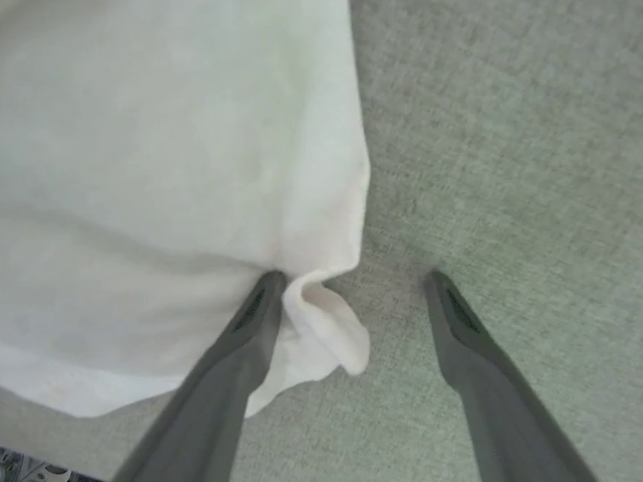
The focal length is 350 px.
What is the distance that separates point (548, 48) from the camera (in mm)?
87

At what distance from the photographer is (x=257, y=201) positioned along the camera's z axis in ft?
0.348

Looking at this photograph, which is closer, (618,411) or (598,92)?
(598,92)

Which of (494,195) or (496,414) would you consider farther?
(494,195)

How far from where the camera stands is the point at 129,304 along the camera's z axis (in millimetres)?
117

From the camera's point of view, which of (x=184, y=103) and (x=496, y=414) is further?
(x=184, y=103)

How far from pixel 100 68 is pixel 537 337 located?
15.3 cm

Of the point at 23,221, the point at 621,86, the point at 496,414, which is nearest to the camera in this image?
the point at 496,414

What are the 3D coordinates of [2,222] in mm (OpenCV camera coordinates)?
(-96, -6, 113)

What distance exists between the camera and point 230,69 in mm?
95

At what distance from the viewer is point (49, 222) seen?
11.2 cm

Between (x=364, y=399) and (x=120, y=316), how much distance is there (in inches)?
3.41

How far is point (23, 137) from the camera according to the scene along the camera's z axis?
0.102 m

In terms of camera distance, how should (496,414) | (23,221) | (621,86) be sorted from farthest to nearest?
(23,221) > (621,86) > (496,414)

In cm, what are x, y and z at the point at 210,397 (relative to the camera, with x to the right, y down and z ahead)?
(-2.2, 3.1, 7.4)

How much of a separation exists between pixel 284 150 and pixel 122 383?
0.097 meters

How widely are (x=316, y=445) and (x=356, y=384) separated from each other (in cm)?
3.2

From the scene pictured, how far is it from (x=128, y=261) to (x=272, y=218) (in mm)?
47

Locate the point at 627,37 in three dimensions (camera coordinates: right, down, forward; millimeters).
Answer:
(81, -54, 84)

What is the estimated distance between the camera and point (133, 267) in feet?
0.376

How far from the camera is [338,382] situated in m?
0.127

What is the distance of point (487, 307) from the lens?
0.112 metres
